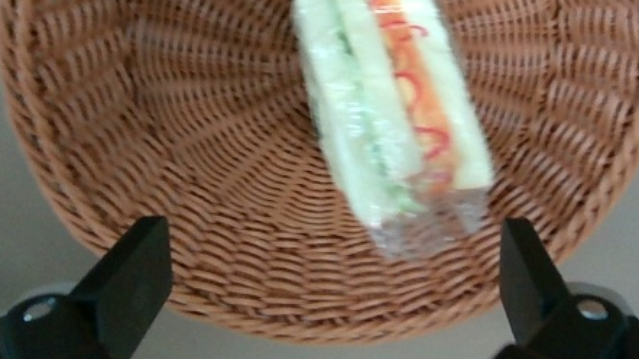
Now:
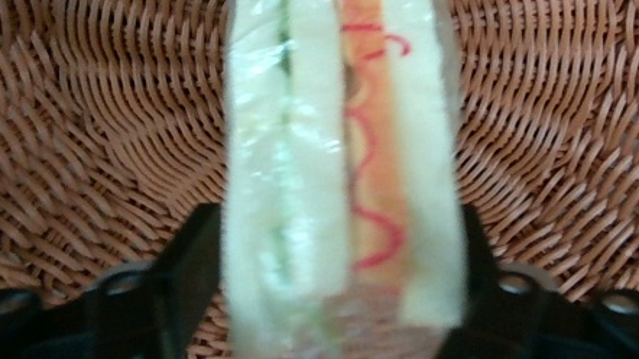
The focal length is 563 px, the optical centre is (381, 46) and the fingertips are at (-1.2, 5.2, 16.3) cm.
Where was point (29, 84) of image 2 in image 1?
[118, 102]
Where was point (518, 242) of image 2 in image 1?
[497, 203]
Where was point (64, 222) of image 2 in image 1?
[146, 207]
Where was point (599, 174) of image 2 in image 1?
[552, 142]
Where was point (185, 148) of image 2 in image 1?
[236, 144]
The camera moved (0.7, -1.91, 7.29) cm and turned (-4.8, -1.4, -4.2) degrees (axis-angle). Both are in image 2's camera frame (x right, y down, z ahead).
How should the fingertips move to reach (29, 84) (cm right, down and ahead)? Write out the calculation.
Same point in image 1: (118, 102)
Lens distortion: small
Corrected for the turn = (118, 102) rotated by (4.8, 1.4, 4.2) degrees = (134, 36)
Shift in x = 134 - 29 = 105 px
Pixels from centre = 134 - 381 = -247 px
Depth = (focal length * move right - pixels from centre * move ahead) / shift = (563 * 0.7 - (-247) * 7.29) / 105 = (394.1 - (-1800.63)) / 105 = 2194.73 / 105 = 20.9 cm
Right of the camera = (x - centre x) * depth / focal length = (29 - 381) * 20.9 / 563 = -13.1 cm
Down from the camera = (y - centre y) * depth / focal length = (84 - 46) * 20.9 / 563 = 1.4 cm
Offset = (right, down, depth) - fingertips = (-13.1, 1.4, 20.9) - (-1.2, 5.2, 16.3) = (-11.9, -3.8, 4.6) cm
Would closing now pinch that exact spot? no
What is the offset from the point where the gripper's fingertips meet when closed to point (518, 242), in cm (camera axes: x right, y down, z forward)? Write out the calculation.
Same point in image 1: (497, 203)
Lens distortion: small
Corrected for the turn = (497, 203) rotated by (4.8, 1.4, 4.2) degrees = (499, 162)
Shift in y = 162 - 242 = -80 px
Pixels from centre = 162 - 46 = 116 px
Depth = (focal length * move down - pixels from centre * move ahead) / shift = (563 * (-1.91) - 116 * 7.29) / (-80) = (-1075.33 - 845.64) / (-80) = -1920.97 / (-80) = 24.0 cm
Right of the camera = (x - centre x) * depth / focal length = (518 - 381) * 24.0 / 563 = 5.8 cm
Down from the camera = (y - centre y) * depth / focal length = (242 - 46) * 24.0 / 563 = 8.4 cm
Offset = (right, down, depth) - fingertips = (5.8, 8.4, 24.0) - (-1.2, 5.2, 16.3) = (7.0, 3.2, 7.7) cm
Would closing now pinch that exact spot? no
